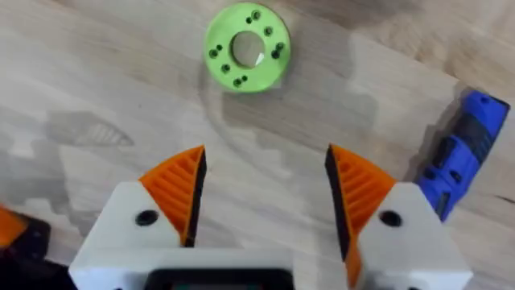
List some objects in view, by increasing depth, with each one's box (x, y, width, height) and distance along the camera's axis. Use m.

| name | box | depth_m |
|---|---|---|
| green round disc | [204, 2, 86, 91] | 0.288 |
| blue power tool | [416, 91, 94, 131] | 0.317 |

